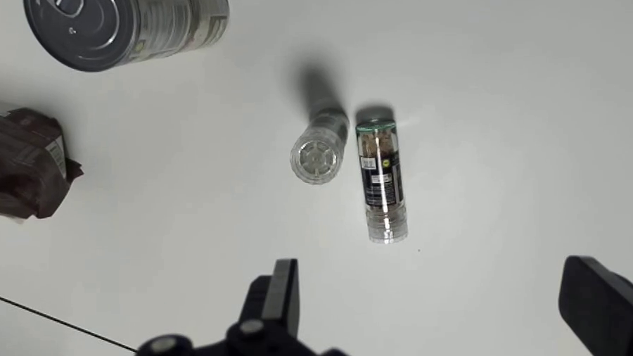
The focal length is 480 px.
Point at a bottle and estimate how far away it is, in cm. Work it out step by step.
Position in the image: (376, 130)
Opposite edges: (374, 119), (390, 242)
Apparent span = √((390 − 374)² + (242 − 119)²) = 124 px
Actual span ≈ 13.7 cm
Distance from the camera = focal length × actual span ÷ apparent span = 480 × 13.7 ÷ 124 = 53.0 cm
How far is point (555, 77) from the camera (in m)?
0.493
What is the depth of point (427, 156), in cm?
53.8
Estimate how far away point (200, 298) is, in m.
0.640
